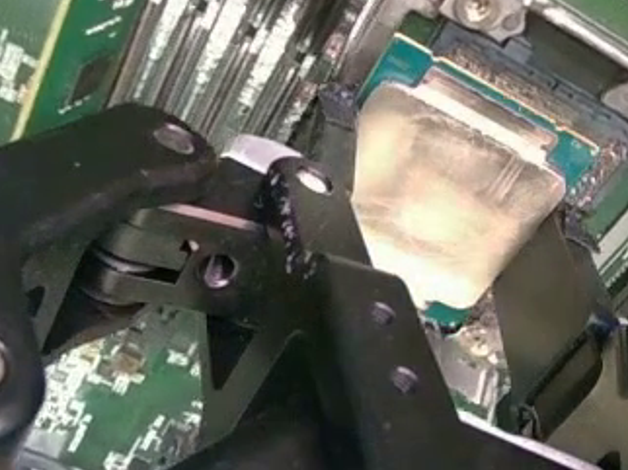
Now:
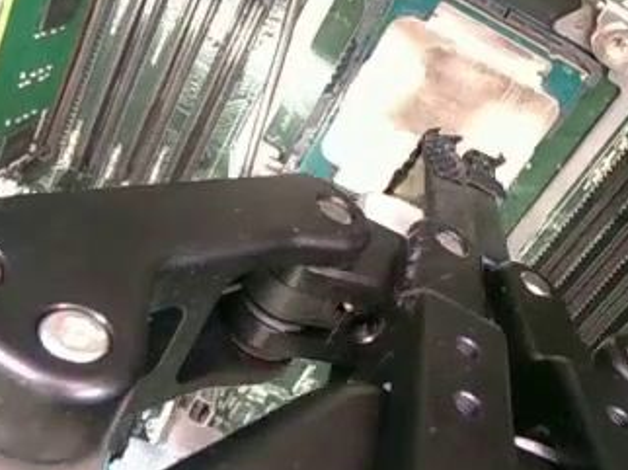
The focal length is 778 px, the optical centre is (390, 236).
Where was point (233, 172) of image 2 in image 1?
hidden
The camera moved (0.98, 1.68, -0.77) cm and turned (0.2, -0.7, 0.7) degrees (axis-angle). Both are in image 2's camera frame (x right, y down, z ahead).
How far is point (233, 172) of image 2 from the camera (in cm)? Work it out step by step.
In image 1: hidden, so can't triangulate
Estimated depth ≈ 18.6 cm
